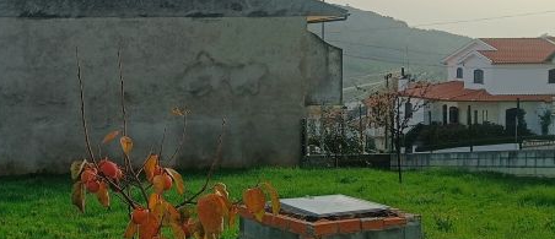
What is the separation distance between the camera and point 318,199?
8000 mm

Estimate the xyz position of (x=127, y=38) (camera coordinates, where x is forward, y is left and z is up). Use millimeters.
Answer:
(16494, 3127, 1692)

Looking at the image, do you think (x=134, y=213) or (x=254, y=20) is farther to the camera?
(x=254, y=20)

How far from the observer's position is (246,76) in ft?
56.7

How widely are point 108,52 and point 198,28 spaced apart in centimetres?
196

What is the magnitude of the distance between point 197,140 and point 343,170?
3.13m

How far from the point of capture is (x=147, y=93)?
16687 mm

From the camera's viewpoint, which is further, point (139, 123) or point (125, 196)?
point (139, 123)

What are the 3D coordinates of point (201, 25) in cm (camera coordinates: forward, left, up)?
(1692, 160, 200)

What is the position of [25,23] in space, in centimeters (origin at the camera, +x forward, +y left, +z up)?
(1592, 515, 197)

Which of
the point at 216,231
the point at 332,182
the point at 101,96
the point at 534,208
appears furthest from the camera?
the point at 101,96

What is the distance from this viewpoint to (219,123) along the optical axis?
17.1 m

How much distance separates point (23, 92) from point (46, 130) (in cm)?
91

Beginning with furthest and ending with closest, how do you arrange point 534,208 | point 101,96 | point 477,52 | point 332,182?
point 477,52 > point 101,96 > point 332,182 > point 534,208

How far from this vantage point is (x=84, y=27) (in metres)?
16.2

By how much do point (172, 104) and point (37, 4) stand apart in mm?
3497

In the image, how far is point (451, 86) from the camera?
54.9 metres

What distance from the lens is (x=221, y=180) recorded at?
13986 mm

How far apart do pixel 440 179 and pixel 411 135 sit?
2044 cm

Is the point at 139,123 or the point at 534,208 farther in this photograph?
the point at 139,123

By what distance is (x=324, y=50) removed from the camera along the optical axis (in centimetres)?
1802

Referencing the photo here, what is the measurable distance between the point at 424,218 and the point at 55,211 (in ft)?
16.2

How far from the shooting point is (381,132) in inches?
1237
